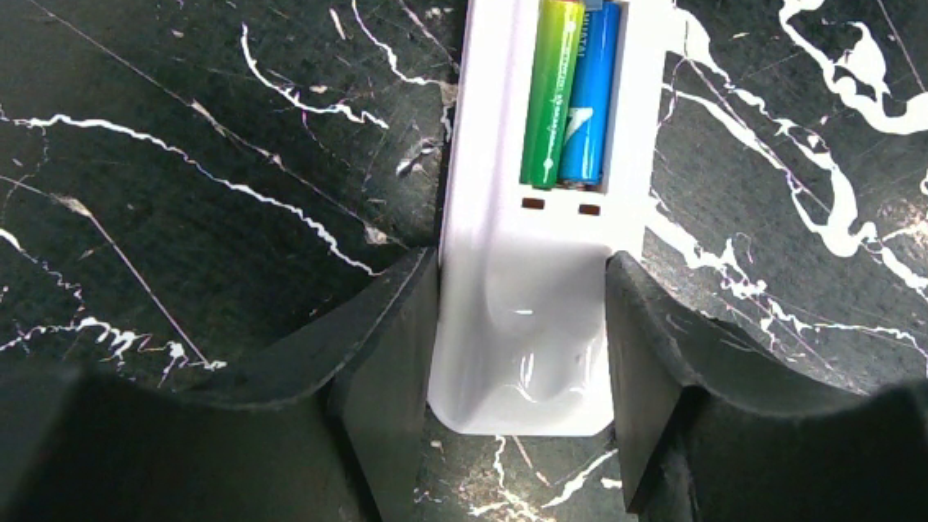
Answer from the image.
**what side of the gripper is the blue battery at column 594, row 71 on, horizontally speaking, in this image? Answer in JSON.**
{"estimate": "right"}

**What should the robot do to move the blue battery at column 594, row 71 to where the green battery at column 562, row 13 is? Give the distances along the camera's left/right, up/down and forward/back. Measure in centimetres. Count right and up and forward as positive. Answer in JSON.**
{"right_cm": -0.8, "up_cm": 1.2, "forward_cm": -0.5}

